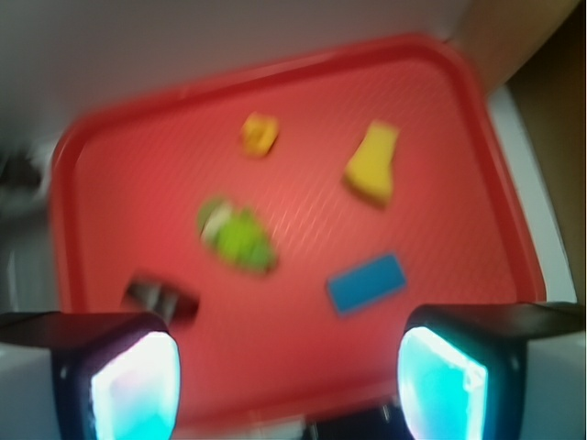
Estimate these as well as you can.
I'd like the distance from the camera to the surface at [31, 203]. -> 290 mm
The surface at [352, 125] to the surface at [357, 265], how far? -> 129 mm
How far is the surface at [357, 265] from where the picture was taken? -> 253 mm
